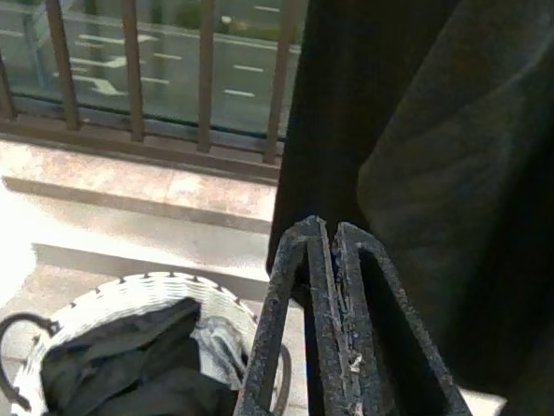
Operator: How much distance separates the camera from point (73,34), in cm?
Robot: 107.0
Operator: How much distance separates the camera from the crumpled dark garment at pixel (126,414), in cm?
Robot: 80.3
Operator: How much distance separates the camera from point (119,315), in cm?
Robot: 94.2
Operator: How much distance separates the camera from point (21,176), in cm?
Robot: 113.7
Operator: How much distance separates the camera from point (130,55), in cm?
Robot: 103.6
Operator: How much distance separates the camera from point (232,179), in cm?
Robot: 117.4
